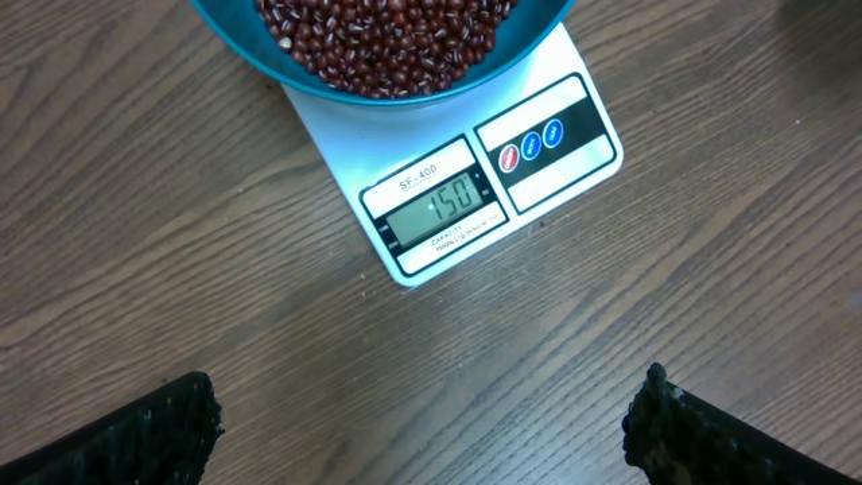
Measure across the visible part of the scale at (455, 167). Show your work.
Real span ≈ 15.1 cm
Edges: (342, 191), (580, 56)
Span in the image = sqrt((580 - 342)^2 + (191 - 56)^2) = 274 px
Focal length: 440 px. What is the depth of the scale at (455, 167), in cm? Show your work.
Depth = focal length * real span / span in the image = 440 * 15.1 / 274 = 24.2 cm
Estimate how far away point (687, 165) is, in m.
0.27
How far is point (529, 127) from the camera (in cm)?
24.3
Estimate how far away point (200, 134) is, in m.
0.25
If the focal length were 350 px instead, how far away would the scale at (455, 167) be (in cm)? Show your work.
Depth = focal length * real span / span in the image = 350 * 15.1 / 274 = 19.3 cm
